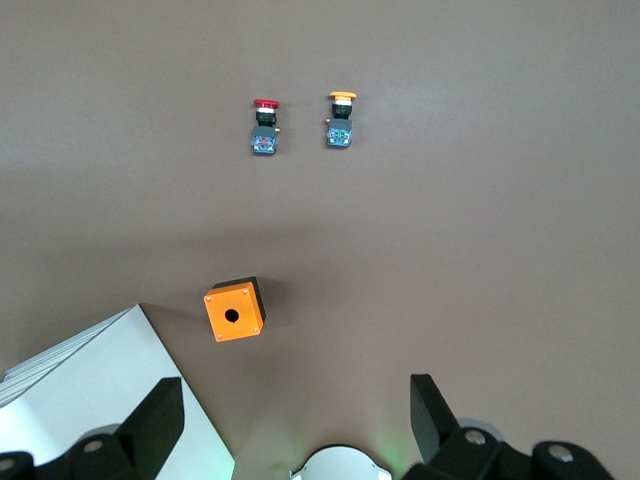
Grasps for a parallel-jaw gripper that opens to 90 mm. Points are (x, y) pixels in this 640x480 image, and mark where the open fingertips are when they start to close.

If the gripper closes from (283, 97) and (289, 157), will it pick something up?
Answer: No

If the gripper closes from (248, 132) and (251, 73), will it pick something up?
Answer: No

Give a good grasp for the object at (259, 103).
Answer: [[249, 126], [286, 129]]

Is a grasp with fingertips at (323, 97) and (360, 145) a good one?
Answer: Yes

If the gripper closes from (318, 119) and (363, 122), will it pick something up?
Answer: Yes

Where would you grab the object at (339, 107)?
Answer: [[323, 119], [358, 121]]

